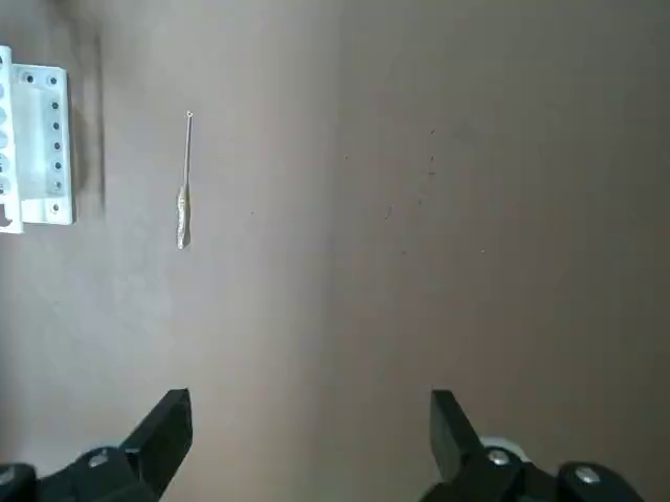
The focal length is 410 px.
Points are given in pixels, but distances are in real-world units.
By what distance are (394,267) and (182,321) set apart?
33.4 cm

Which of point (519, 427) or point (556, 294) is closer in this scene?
point (556, 294)

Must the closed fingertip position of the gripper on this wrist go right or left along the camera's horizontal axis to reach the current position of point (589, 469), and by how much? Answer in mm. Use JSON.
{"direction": "right", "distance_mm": 66}

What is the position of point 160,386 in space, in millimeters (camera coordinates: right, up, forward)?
(-282, -215, 646)

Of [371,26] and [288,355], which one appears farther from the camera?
[288,355]

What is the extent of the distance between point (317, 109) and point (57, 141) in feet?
1.22

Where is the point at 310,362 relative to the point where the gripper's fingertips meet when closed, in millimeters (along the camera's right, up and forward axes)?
(-31, -114, 468)

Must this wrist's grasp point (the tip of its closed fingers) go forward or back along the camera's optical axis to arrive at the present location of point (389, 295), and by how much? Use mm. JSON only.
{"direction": "forward", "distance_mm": 443}

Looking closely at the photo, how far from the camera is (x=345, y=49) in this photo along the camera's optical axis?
540 millimetres

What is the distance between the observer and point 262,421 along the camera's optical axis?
64.7 cm

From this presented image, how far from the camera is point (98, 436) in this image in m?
0.67

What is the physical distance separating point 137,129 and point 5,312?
36.7 centimetres

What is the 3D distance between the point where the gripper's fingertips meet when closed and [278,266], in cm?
45.2

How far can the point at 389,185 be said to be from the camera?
569 millimetres

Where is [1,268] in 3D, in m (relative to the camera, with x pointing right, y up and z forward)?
(-0.519, -0.024, 0.624)

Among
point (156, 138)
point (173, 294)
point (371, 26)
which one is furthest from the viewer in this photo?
point (173, 294)

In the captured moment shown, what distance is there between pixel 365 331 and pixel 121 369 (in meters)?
0.40

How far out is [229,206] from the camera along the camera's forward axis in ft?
1.93

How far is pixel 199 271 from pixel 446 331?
38.0 centimetres

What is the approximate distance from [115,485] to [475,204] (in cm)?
55.3

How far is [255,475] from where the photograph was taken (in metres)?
0.67

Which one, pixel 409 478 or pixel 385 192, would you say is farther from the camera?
pixel 409 478

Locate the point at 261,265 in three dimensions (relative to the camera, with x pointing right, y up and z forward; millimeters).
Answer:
(-111, -18, 601)

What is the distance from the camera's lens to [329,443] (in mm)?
648

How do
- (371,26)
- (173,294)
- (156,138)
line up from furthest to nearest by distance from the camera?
(173,294) > (156,138) > (371,26)

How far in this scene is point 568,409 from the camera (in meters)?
0.61

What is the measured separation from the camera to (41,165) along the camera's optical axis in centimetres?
56.8
